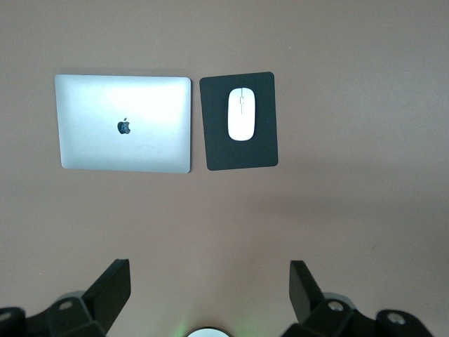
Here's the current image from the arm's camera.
Prompt: Please tell me how long the mouse is.
Response: 11.4cm.

Prompt: The mouse: how wide?
Response: 5.8cm.

Prompt: Please tell me the depth of the mouse as seen from the camera.
Response: 58.8cm.

